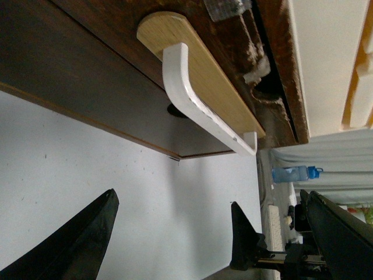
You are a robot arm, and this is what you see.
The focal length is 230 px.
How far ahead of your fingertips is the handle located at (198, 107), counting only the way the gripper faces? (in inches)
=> 1.9 inches.
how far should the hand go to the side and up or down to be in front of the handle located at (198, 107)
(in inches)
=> The offset is 0.1 inches left and 0.8 inches up.
